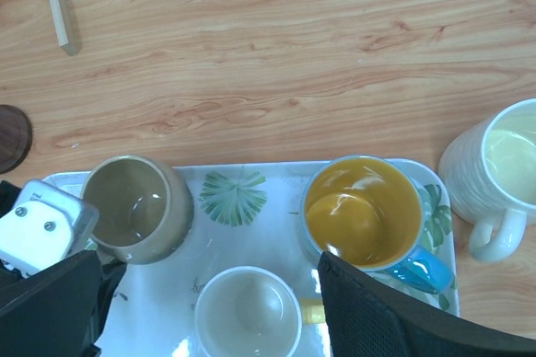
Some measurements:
The photo shows the beige mug at column 138, row 193, relative to the blue mug at column 360, row 207, on the left.
For horizontal centring in the image, the white ribbed mug at column 526, row 167 has to move to the left.
